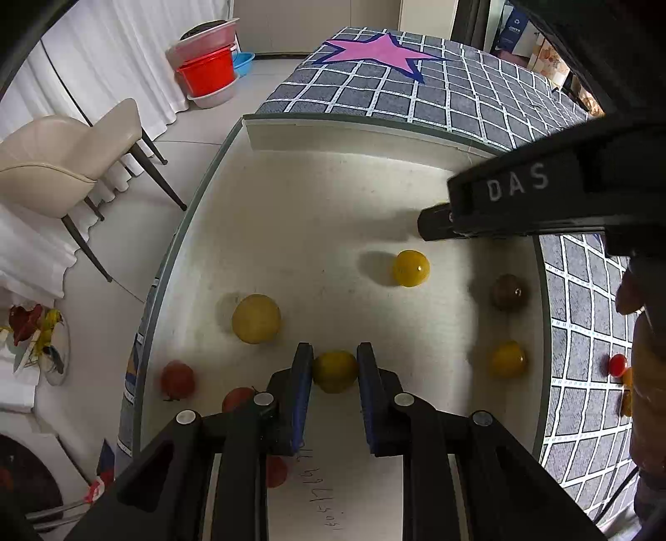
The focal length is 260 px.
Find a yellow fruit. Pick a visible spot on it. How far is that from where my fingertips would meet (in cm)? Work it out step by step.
Where the fingertips would meet: pixel (334, 350), depth ≈ 13.1 cm
Yellow fruit: pixel (255, 320), depth ≈ 11.7 cm
Ahead = object depth − fingertip depth = 11.7 − 13.1 = -1.4 cm
Right of the fingertips ≈ -3.8 cm
Down from the fingertips ≈ -1.8 cm
Distance = √(ahead² + right² + down²) = √((-1.4)² + (-3.8)² + (-1.8)²) = 4.4 cm
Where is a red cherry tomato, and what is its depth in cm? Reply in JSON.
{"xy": [276, 468], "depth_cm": 9.8}
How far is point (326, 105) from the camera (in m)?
0.211
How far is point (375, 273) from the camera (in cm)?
14.6
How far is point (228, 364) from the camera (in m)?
0.129
